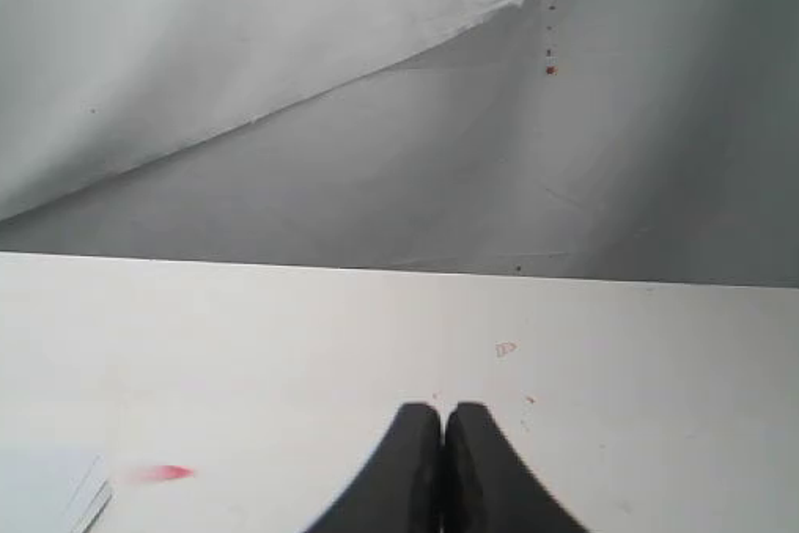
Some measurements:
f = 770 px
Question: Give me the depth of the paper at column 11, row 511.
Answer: 397 millimetres.

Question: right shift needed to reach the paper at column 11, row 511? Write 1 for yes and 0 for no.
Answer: 0

